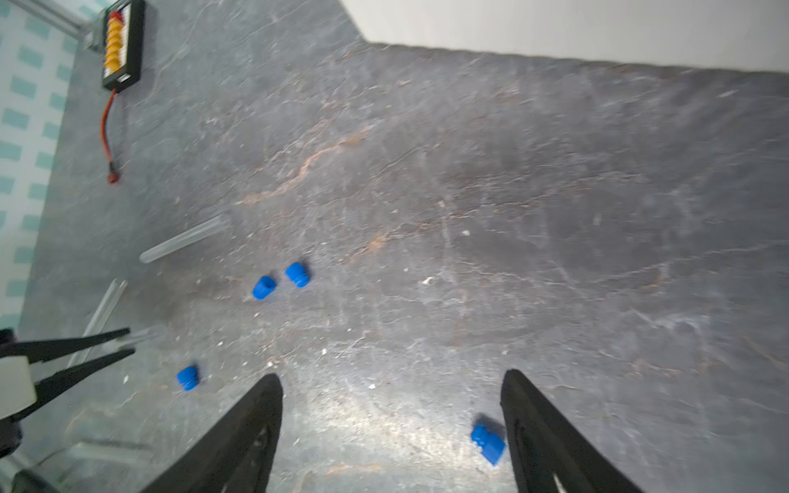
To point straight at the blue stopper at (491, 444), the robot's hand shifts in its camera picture down.
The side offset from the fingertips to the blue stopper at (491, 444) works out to 7 cm to the right.
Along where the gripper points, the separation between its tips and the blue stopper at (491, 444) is 5 cm.
